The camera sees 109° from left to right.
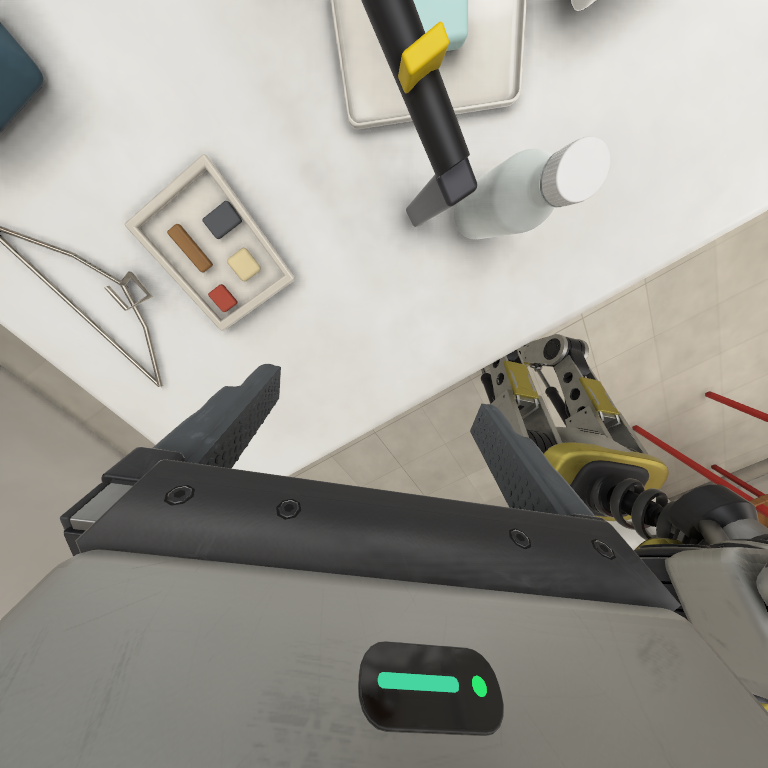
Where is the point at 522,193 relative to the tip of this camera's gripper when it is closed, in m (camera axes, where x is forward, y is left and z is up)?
(0.056, -0.107, 0.155)

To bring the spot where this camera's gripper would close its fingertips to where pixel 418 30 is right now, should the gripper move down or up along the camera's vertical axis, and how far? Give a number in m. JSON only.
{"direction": "up", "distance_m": 0.200}

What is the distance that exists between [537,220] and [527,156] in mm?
46

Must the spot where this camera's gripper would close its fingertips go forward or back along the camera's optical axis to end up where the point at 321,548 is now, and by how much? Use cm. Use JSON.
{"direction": "back", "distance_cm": 10.3}

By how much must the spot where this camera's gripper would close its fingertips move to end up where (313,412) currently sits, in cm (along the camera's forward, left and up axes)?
(28.6, 11.2, -3.7)

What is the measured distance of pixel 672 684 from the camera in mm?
41

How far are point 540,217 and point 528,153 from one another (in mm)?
47

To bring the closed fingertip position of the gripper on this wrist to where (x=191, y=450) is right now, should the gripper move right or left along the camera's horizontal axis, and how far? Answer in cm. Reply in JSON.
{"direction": "left", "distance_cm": 5.4}

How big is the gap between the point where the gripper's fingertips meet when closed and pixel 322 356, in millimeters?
266

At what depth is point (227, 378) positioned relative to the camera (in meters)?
0.405

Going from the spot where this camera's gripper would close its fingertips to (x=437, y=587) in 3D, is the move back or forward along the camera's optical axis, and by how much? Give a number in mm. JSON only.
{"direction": "back", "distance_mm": 105}

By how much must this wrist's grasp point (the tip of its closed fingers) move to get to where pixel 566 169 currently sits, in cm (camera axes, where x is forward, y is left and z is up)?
(1.6, -11.4, 14.2)

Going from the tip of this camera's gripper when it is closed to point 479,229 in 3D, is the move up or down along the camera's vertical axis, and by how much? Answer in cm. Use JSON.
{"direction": "up", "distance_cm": 17.0}

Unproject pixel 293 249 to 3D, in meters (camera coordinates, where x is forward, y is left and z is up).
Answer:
(0.337, 0.112, 0.167)

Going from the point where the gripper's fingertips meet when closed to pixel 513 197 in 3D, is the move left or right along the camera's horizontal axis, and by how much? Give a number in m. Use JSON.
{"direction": "right", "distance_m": 0.104}

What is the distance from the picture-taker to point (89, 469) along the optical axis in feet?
4.394

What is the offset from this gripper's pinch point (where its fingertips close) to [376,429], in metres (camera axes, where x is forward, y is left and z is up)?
(1.376, 0.041, -0.246)

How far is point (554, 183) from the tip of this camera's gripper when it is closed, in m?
0.177

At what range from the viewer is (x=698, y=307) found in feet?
4.374

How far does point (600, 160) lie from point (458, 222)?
0.550 ft
